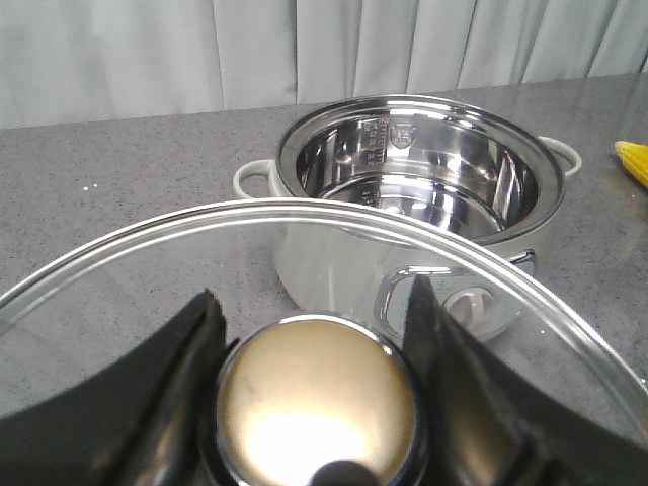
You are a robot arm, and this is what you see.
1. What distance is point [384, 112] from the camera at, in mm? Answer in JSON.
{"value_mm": 503}
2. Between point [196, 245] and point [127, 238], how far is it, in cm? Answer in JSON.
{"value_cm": 34.1}
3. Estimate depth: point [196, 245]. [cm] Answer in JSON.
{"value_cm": 51.6}
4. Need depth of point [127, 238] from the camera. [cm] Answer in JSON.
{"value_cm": 18.1}
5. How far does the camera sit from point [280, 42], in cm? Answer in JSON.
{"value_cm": 72.8}
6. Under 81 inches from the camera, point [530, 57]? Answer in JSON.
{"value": true}
